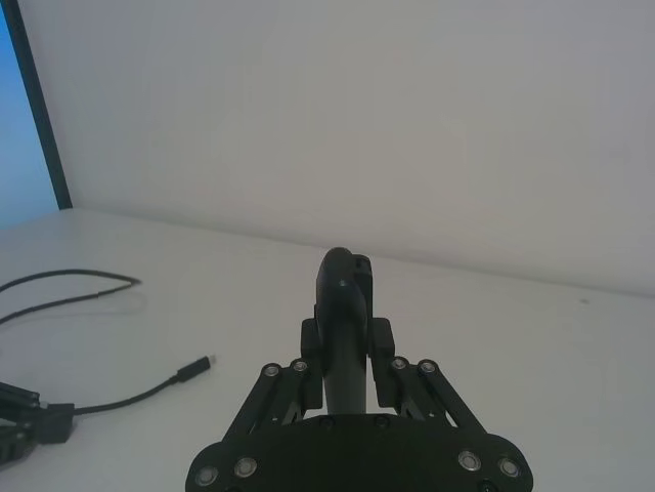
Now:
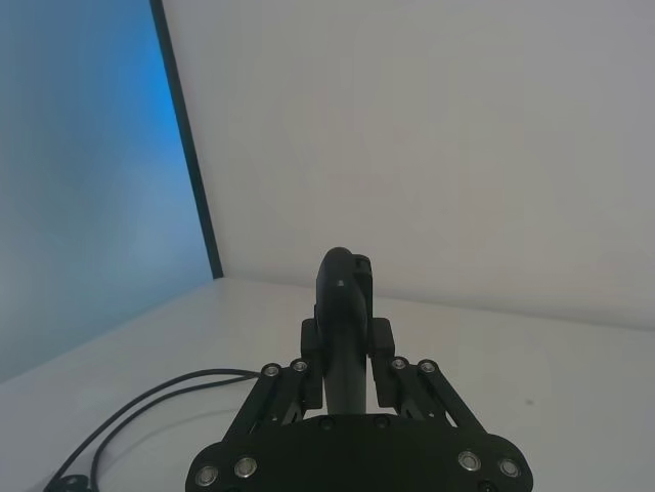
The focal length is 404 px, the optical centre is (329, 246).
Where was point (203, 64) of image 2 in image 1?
out of view
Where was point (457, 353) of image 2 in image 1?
[311, 286]
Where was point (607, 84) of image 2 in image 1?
[461, 46]
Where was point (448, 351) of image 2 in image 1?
[303, 284]
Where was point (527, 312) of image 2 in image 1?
[380, 252]
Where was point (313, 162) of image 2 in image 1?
[183, 85]
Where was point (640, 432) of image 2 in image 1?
[444, 347]
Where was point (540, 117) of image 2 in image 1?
[405, 69]
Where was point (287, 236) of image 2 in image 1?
[152, 164]
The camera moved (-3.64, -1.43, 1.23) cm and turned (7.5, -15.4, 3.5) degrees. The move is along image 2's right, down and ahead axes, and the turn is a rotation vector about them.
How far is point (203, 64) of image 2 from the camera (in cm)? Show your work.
Same point in image 1: out of view, so can't triangulate
Depth ~ 72.5 cm
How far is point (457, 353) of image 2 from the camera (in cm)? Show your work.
Same point in image 1: (311, 286)
Lens distortion: small
With the camera's turn undone = (311, 286) rotated by (-7.5, 15.4, -3.5) degrees = (426, 340)
Parallax in x = 426 - 457 = -31 px
Pixels from centre = 426 - 329 = 97 px
Depth = (focal length * move right - pixels from centre * move ahead) / parallax = (404 * (-3.64) - 97 * 1.23) / (-31) = (-1470.56 - 119.31) / (-31) = -1589.87 / (-31) = 51.3 cm
